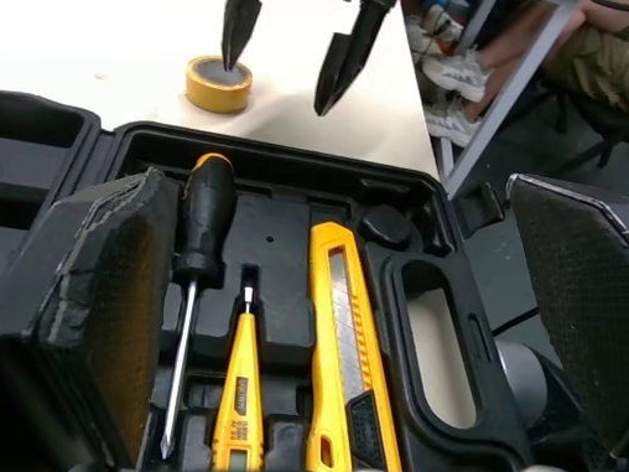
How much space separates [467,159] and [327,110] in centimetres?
108.7

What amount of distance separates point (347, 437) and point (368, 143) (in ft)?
0.786

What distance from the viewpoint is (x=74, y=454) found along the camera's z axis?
6.5 centimetres

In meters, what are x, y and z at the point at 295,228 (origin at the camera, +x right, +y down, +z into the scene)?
(-0.010, -0.004, 0.250)

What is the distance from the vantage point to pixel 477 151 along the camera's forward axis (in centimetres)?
129.9

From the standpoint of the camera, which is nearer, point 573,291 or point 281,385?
point 573,291

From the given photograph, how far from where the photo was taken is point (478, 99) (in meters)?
1.383

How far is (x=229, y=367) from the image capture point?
198 mm

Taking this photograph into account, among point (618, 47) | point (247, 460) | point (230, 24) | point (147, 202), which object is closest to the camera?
point (147, 202)

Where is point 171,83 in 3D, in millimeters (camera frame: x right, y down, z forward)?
(-110, -118, 372)

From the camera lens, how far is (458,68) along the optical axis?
4.431 feet

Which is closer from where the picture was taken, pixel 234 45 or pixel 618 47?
pixel 234 45

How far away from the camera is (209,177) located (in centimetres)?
25.0

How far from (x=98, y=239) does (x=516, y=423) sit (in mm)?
192

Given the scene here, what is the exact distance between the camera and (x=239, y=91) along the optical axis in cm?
34.2

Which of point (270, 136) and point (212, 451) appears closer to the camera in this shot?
point (212, 451)

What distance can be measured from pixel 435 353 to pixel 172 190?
0.592 feet

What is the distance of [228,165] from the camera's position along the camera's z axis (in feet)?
0.870

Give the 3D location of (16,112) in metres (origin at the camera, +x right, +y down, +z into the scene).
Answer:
(-0.156, -0.065, 0.251)

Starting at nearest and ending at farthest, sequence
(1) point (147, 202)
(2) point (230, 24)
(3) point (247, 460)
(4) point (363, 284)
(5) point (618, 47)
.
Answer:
1. (1) point (147, 202)
2. (3) point (247, 460)
3. (4) point (363, 284)
4. (2) point (230, 24)
5. (5) point (618, 47)

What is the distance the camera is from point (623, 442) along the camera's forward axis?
6.8 centimetres

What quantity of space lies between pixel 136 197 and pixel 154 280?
0.046ft

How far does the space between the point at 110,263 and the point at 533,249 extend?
0.074 m
